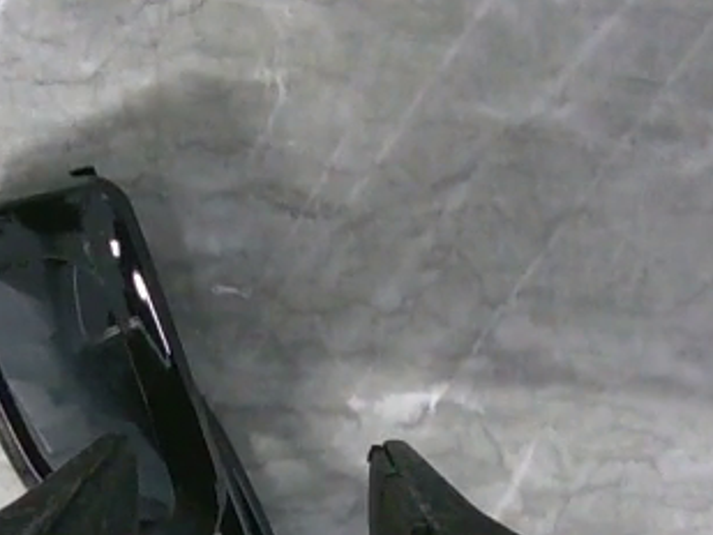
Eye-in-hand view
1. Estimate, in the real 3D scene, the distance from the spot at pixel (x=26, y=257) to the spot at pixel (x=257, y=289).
It comes to 41 millimetres.
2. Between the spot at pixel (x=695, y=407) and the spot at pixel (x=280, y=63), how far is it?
Best guess: 96 millimetres.
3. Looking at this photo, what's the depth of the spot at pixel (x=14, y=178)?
159 millimetres, roughly.
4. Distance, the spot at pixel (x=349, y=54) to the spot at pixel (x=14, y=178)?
Somewhere around 63 millimetres.
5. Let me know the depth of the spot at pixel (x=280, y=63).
I'd say 149 millimetres.
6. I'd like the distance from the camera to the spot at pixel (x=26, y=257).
About 146 millimetres.
